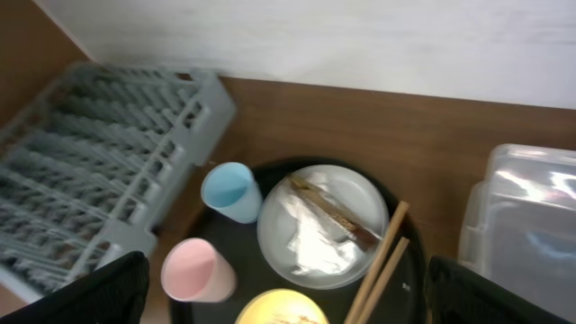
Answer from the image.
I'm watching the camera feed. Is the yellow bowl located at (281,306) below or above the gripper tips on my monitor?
The yellow bowl located at (281,306) appears below the gripper tips in the camera image.
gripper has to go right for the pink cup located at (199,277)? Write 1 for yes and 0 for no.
0
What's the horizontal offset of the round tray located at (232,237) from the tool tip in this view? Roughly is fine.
In the left-right direction, the round tray located at (232,237) is displaced from the claw by 3 inches to the left.
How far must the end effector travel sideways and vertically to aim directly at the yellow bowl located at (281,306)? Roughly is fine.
In the wrist camera view, aligning the jaws with the yellow bowl located at (281,306) takes a move of 0 inches to the left and 10 inches down.
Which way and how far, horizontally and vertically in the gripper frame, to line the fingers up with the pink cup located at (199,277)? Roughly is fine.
To center the pink cup located at (199,277) on the tool axis, the gripper moves 5 inches to the left and 10 inches down.
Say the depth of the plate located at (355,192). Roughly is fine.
The camera is separated from the plate located at (355,192) by 17 inches.
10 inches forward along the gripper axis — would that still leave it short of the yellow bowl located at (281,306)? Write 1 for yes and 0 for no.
0
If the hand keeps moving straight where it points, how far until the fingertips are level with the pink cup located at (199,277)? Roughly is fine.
Along the tool axis, the pink cup located at (199,277) sits beyond the tool tip by 9 inches.
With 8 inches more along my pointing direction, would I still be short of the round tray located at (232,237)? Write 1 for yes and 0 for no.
1
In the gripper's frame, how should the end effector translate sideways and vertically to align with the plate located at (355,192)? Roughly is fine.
The alignment correction needed for the plate located at (355,192) in the end effector's frame is 4 inches to the right and 6 inches down.
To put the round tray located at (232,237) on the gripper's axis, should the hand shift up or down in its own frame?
In gripper coordinates, pointing straight at the round tray located at (232,237) requires the gripper to move down.
